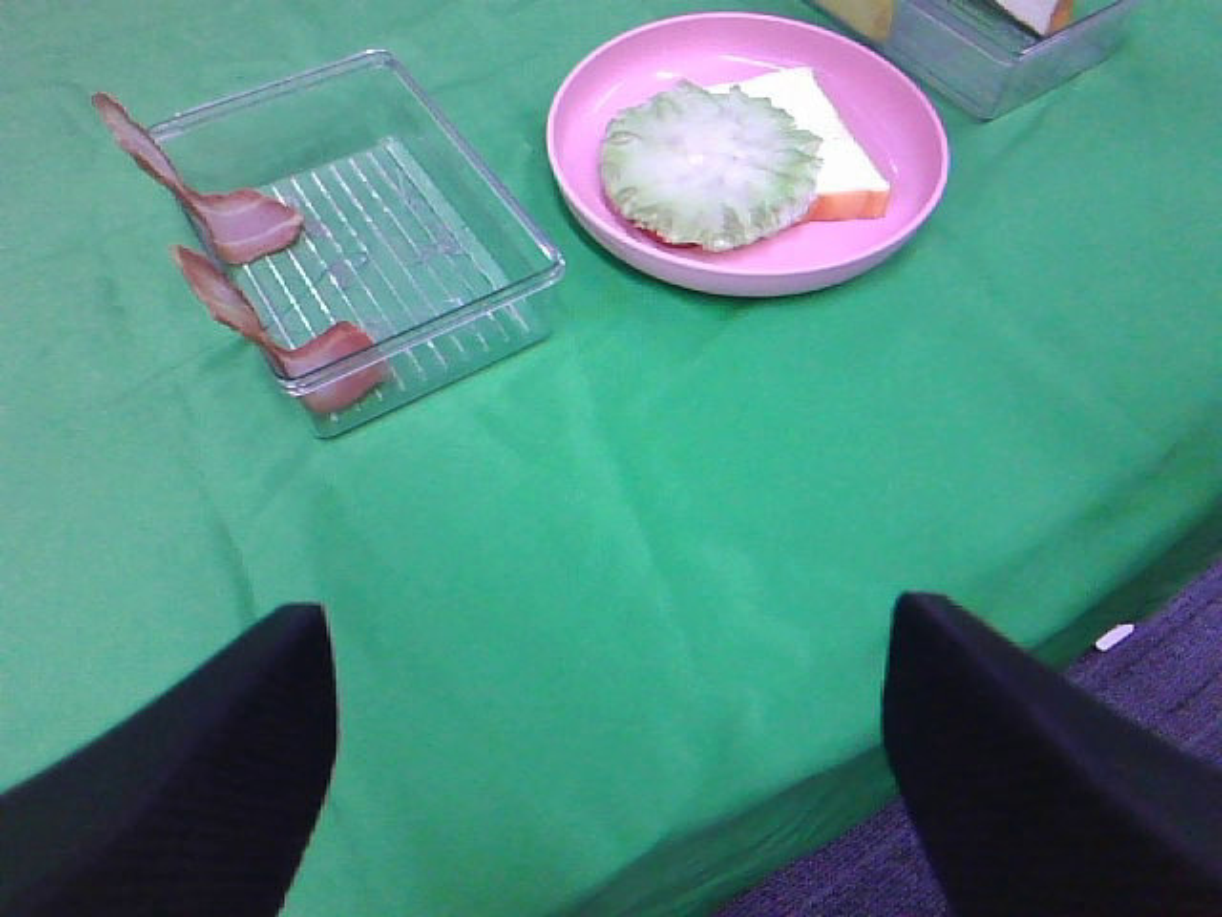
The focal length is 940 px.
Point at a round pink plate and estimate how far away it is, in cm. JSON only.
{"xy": [707, 48], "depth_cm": 55.9}
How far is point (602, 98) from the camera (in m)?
0.536
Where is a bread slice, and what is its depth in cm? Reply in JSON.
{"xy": [854, 191], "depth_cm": 48.5}
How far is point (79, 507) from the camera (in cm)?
39.6
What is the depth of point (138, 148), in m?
0.401
